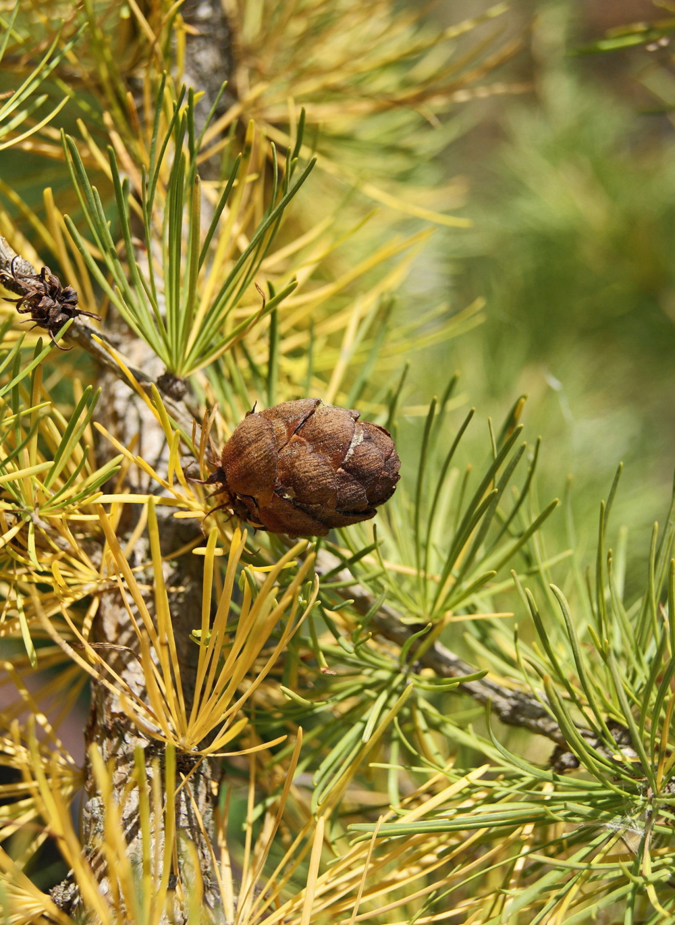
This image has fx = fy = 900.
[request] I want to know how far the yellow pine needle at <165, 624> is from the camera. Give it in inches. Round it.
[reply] 4 in
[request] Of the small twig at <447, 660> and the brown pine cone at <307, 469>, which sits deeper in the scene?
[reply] the small twig
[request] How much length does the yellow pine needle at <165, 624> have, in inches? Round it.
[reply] 1 in
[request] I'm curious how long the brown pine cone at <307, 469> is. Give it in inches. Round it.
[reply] 1 in
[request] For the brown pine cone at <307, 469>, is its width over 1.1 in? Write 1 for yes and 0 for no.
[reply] 0
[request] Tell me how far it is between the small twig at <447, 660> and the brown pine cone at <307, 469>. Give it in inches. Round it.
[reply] 2 in
